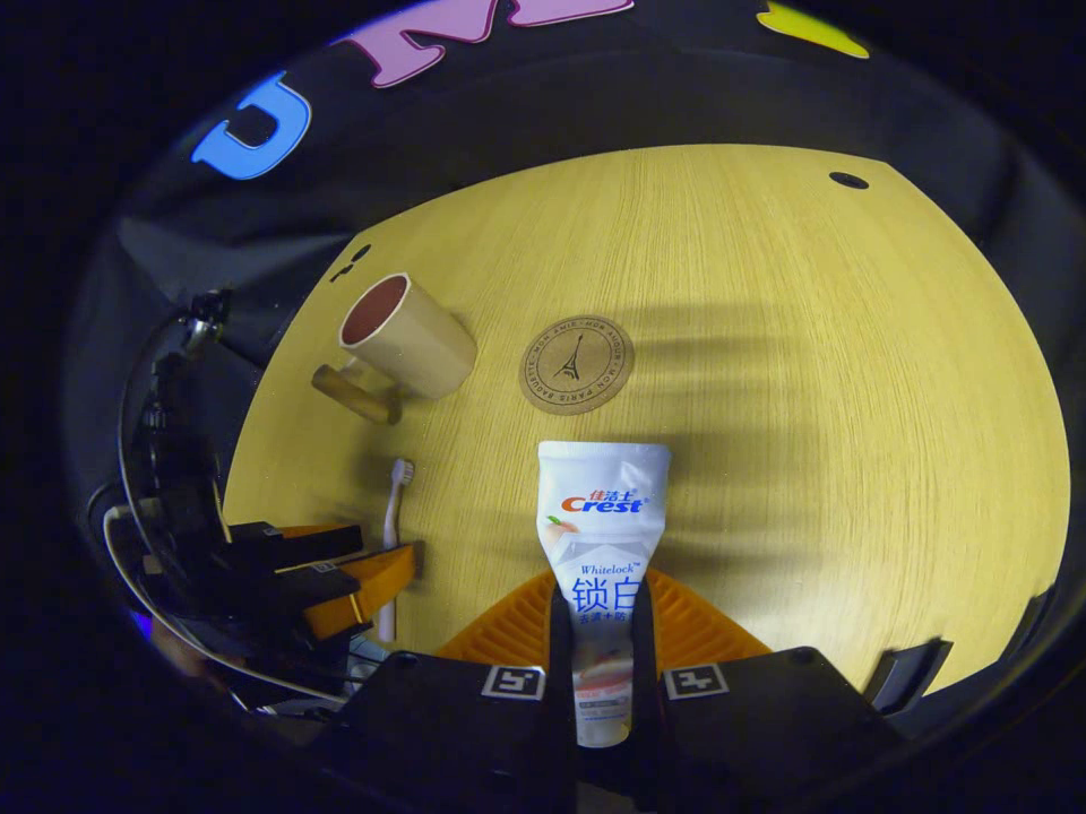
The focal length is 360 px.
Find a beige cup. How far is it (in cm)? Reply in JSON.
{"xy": [401, 331], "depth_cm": 23.4}
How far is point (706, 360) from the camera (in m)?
0.244
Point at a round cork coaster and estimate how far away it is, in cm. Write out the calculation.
Location: (577, 363)
Edges: (524, 391), (628, 339)
Size in pixels = sqrt((628 - 524)^2 + (391 - 339)^2) = 116 px
Actual size ≈ 9.3 cm
Distance = focal length * actual size / size in pixels = 360 * 9.3 / 116 = 28.9 cm
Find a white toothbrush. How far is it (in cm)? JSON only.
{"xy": [401, 476], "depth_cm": 27.9}
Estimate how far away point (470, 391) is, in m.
0.304
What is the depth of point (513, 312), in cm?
33.1
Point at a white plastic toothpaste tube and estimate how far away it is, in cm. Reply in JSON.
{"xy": [602, 478], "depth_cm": 13.4}
